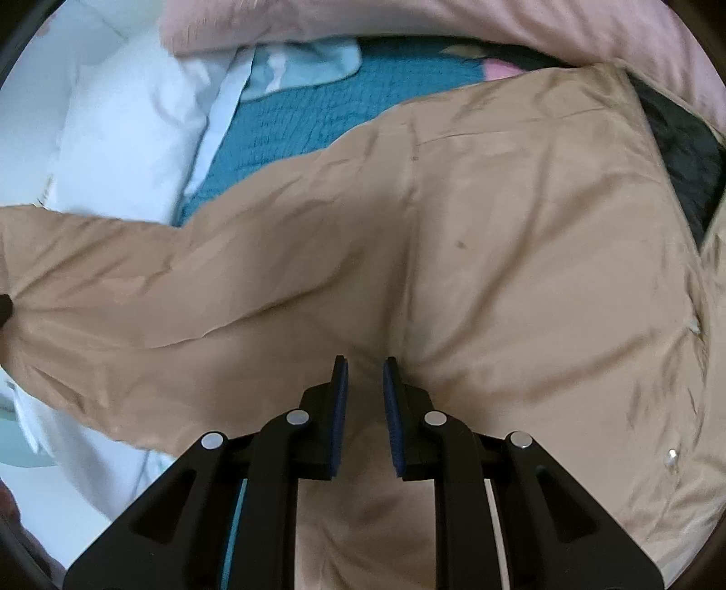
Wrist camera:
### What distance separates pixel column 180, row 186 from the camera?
20.4cm

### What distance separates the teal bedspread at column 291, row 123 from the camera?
19.2cm

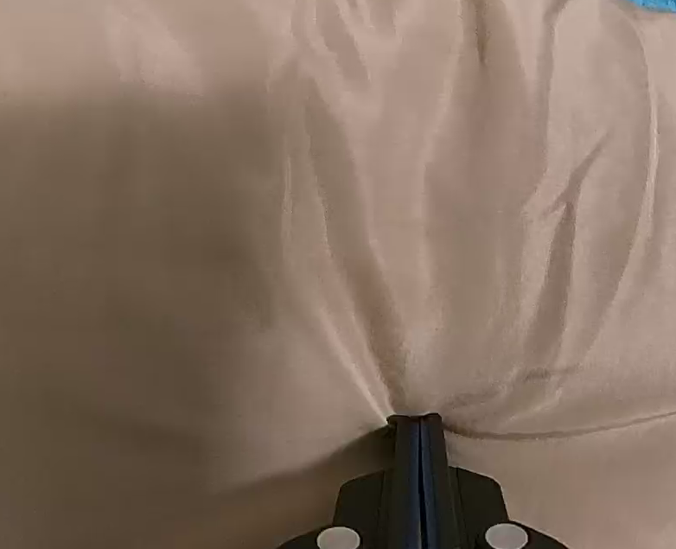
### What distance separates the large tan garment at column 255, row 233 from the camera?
13.0cm

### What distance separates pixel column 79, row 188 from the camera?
13.4cm

